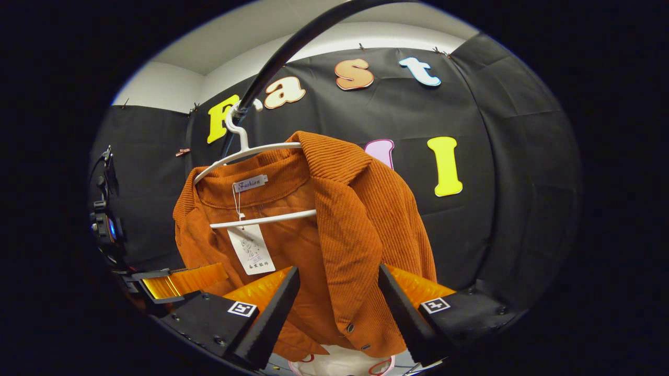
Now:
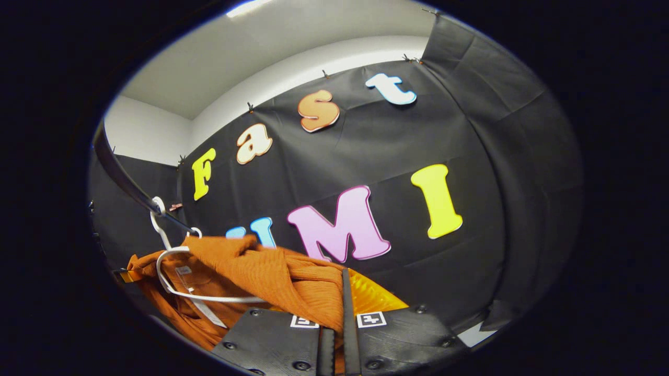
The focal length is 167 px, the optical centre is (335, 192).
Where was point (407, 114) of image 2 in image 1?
[431, 93]
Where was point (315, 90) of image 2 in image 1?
[352, 58]
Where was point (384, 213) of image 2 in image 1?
[402, 165]
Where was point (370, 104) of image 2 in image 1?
[401, 78]
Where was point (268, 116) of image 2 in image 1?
[302, 71]
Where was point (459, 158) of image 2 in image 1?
[466, 137]
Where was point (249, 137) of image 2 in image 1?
[280, 86]
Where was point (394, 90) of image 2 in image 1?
[423, 72]
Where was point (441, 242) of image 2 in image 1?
[443, 202]
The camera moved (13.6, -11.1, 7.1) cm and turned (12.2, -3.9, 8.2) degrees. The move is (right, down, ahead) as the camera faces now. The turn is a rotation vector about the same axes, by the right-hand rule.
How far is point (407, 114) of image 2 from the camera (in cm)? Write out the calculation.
In image 1: (431, 93)
Lens distortion: too large to triangulate
Depth by eye ~ 61.9 cm
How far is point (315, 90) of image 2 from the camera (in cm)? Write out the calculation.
In image 1: (352, 58)
Lens distortion: too large to triangulate
Depth by eye ~ 74.5 cm
